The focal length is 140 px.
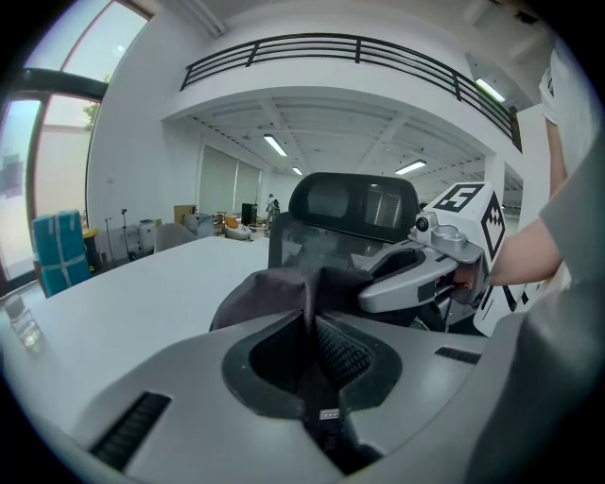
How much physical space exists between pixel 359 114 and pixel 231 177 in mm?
3707

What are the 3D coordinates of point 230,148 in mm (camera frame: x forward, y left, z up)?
(3298, 2023, 2545)

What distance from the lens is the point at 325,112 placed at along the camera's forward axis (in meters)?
1.810

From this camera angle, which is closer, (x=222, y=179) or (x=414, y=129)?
(x=414, y=129)

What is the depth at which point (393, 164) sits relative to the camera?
3277 millimetres

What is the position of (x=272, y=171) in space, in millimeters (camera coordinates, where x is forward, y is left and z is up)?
(4851, 1120, 2528)

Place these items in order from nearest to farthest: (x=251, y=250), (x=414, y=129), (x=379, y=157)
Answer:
(x=251, y=250), (x=414, y=129), (x=379, y=157)

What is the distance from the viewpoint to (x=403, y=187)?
286 millimetres

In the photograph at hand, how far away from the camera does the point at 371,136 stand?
223.0 cm

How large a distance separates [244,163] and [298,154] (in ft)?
6.096

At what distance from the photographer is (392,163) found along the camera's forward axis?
318.0 cm

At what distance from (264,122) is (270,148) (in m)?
1.488

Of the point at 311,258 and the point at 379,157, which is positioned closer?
the point at 311,258

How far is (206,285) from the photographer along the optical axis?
41.3 centimetres

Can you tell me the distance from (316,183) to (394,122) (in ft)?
7.268

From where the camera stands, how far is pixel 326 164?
4500mm

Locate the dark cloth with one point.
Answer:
(284, 297)

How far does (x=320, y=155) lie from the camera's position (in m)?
3.757
